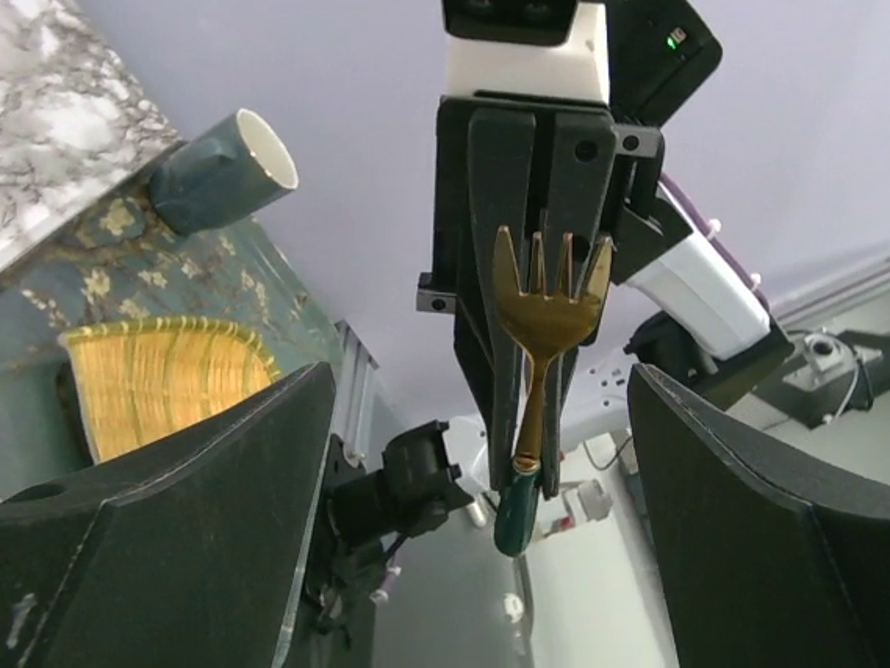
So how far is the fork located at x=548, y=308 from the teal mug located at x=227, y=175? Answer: around 0.436 meters
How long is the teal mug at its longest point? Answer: around 0.128 meters
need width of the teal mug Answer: around 0.077 meters
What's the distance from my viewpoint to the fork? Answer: around 0.180 meters
